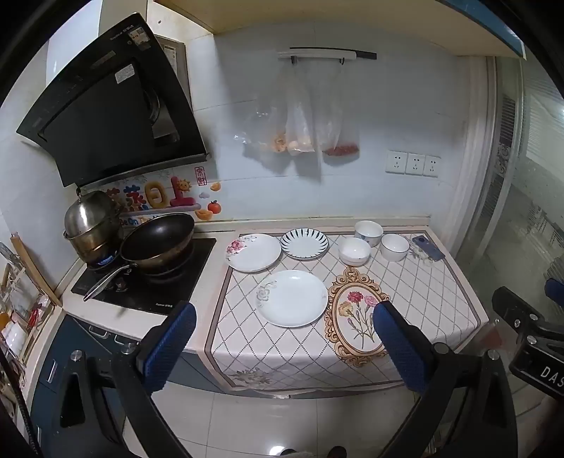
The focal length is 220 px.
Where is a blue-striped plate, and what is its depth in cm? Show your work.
Pixel: (306, 244)
Edges: (281, 244), (329, 244)
Size in the image = 329 - 281 = 48 px
Actual size: about 18.6 cm
Depth = focal length * actual size / size in the image = 220 * 18.6 / 48 = 85.3 cm
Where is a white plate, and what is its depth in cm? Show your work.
Pixel: (292, 298)
Edges: (257, 299), (327, 299)
Size in the image = 327 - 257 = 70 px
Actual size: about 20.5 cm
Depth = focal length * actual size / size in the image = 220 * 20.5 / 70 = 64.4 cm
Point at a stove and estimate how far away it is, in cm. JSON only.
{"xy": [148, 278], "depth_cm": 69.8}
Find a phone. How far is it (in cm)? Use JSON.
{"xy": [428, 247], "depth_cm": 74.5}
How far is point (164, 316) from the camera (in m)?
0.587
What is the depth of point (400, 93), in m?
0.551
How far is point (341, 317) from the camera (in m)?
0.560
